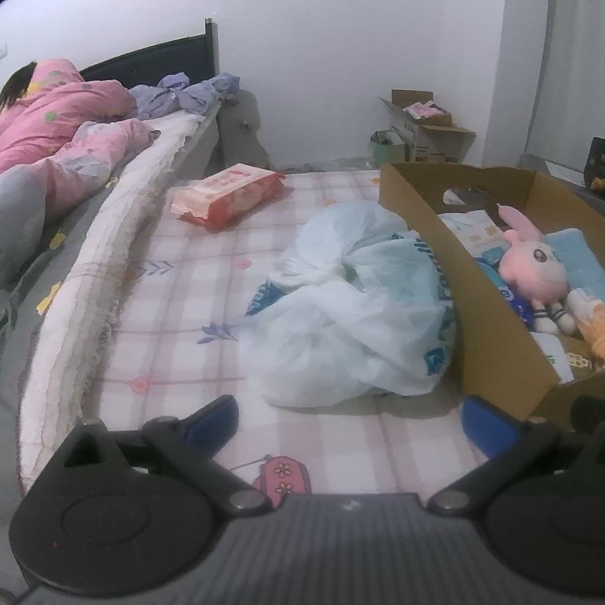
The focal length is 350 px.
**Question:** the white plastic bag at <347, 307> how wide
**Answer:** 7.8 inches

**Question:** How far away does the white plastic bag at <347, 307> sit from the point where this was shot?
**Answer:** 10.4 inches

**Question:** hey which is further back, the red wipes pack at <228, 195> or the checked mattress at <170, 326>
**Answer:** the red wipes pack

